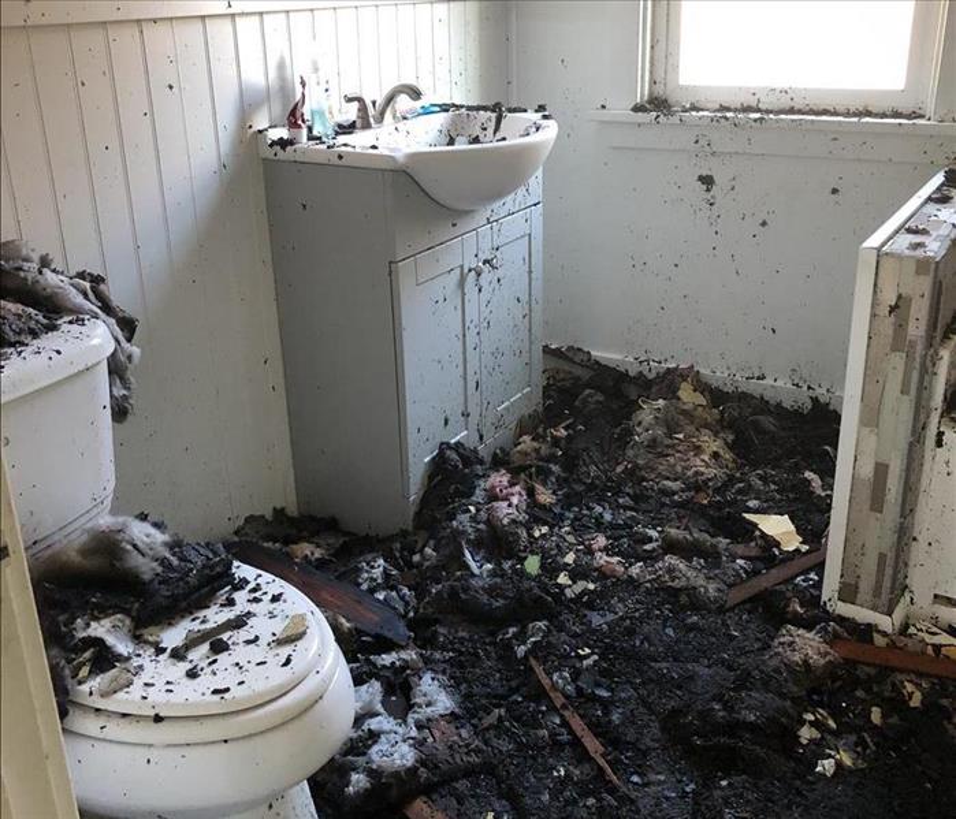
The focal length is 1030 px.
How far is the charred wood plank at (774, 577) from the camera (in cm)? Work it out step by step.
Opposite edges: (724, 602), (826, 552)
Real size ≈ 26.1 cm
Size in the image = √((826 − 724)² + (602 − 552)²) = 114 px
Depth = focal length × real size ÷ size in the image = 1030 × 26.1 ÷ 114 = 235.8 cm
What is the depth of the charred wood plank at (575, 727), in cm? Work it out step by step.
Opposite edges: (528, 656), (624, 791)
Real size ≈ 31.6 cm
Size in the image = √((624 − 528)² + (791 − 656)²) = 166 px
Depth = focal length × real size ÷ size in the image = 1030 × 31.6 ÷ 166 = 196.1 cm
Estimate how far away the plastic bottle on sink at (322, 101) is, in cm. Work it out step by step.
Opposite edges: (314, 61), (325, 141)
Real size ≈ 19.0 cm
Size in the image = √((325 − 314)² + (141 − 61)²) = 81 px
Depth = focal length × real size ÷ size in the image = 1030 × 19.0 ÷ 81 = 241.6 cm
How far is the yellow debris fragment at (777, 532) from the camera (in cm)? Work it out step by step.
Opposite edges: (747, 513), (791, 551)
Real size ≈ 14.7 cm
Size in the image = √((791 − 747)² + (551 − 513)²) = 58 px
Depth = focal length × real size ÷ size in the image = 1030 × 14.7 ÷ 58 = 261.1 cm
